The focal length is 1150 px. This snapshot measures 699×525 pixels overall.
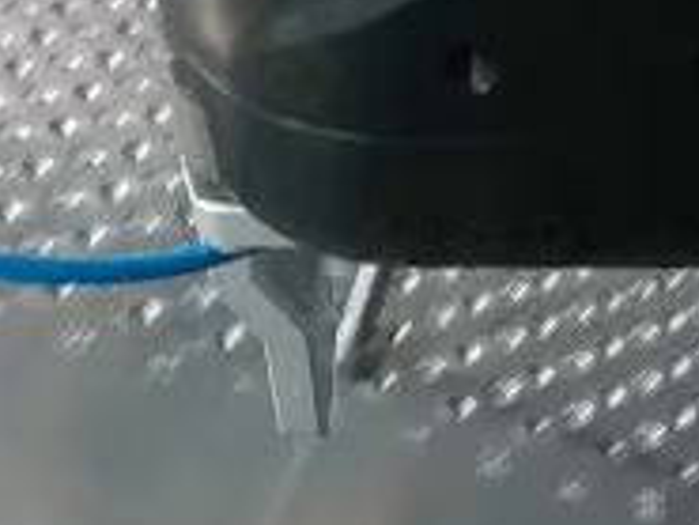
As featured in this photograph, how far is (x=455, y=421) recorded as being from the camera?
27.5cm

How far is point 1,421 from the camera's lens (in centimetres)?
24.2

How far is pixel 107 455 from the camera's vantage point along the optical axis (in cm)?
24.2

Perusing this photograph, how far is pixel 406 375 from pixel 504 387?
26 mm

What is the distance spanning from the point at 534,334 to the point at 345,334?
0.196ft

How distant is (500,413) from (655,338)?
6.5cm

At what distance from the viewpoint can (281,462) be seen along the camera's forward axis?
0.25 m

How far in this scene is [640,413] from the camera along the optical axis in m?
0.29

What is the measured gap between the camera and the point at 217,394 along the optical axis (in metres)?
0.26

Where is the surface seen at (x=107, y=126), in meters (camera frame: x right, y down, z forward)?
(-0.067, -0.038, 0.332)

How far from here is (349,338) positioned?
0.911 ft

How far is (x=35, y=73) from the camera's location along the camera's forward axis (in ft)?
1.11

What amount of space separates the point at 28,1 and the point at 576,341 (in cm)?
19.7

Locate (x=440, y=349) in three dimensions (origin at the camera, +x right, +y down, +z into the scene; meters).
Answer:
(0.023, 0.022, 0.293)

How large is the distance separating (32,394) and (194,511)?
4.4 cm

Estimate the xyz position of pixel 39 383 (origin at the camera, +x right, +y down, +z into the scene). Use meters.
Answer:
(-0.066, 0.026, 0.252)

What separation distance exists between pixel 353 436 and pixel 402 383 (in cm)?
2.4

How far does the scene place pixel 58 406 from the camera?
0.816ft
